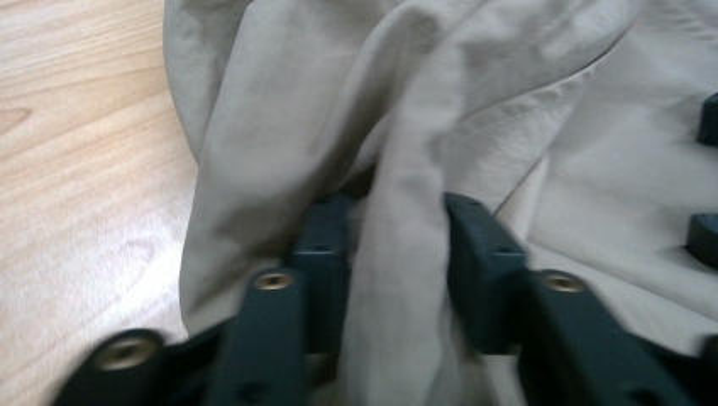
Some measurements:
What distance is the spot at (629, 286) from the camera at?
=> 3.9 inches
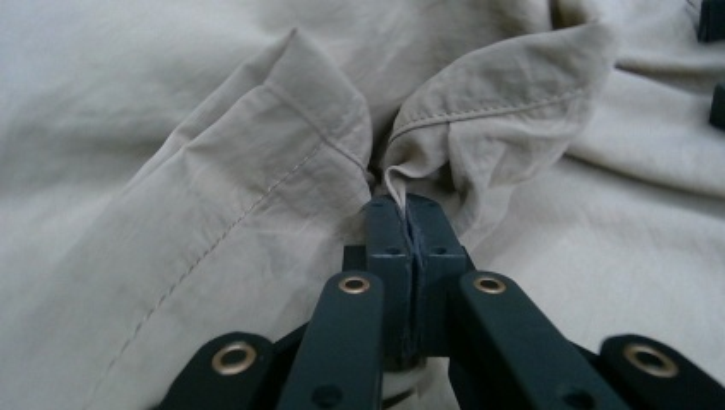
What distance is the spot at (197, 64) from the camera at?
=> 4.9 inches
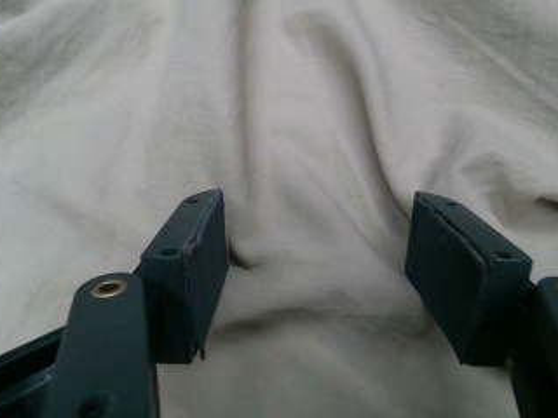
What distance is the spot at (499, 276) from the camera at?
=> 2.9 inches
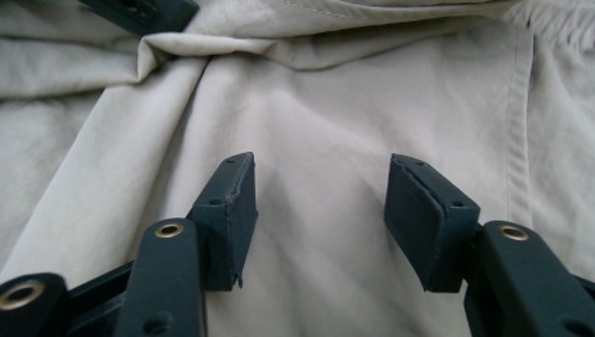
What distance is the spot at (421, 28) from the camera at?
=> 5.6 inches
